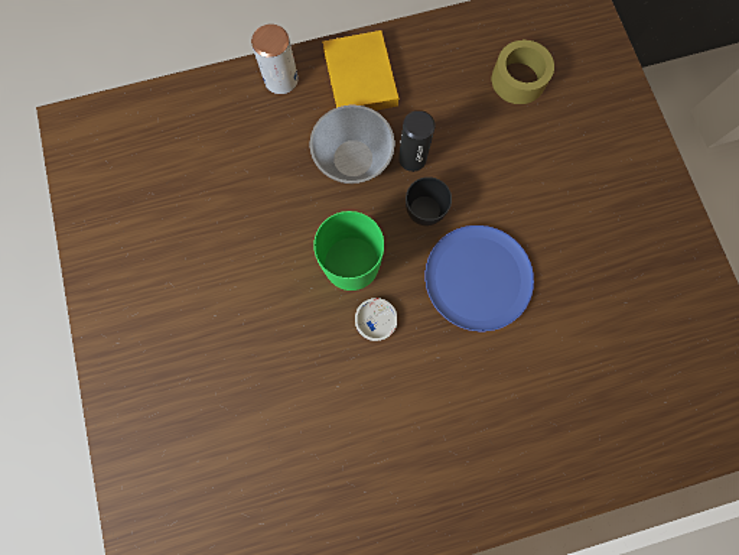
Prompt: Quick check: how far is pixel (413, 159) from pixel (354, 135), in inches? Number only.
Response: 5

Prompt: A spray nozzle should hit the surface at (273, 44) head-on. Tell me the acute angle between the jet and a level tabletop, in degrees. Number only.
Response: 89

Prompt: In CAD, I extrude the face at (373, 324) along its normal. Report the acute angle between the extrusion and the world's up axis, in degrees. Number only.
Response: 0

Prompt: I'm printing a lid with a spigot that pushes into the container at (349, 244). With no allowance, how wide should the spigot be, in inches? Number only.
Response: 4

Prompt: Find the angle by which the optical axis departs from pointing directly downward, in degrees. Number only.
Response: 12

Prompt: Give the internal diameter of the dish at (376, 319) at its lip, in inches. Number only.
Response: 3

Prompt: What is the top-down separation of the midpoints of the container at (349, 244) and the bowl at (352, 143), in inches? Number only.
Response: 8

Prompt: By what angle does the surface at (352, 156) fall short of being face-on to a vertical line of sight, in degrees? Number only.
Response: 0

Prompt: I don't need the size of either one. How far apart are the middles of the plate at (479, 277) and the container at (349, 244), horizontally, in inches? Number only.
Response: 9

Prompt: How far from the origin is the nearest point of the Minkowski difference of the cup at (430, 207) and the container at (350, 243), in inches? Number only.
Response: 3

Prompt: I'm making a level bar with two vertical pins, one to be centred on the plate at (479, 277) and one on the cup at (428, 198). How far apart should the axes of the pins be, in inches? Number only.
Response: 6

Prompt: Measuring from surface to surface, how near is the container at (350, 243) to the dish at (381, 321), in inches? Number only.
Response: 1

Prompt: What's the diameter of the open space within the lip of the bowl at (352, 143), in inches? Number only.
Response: 6

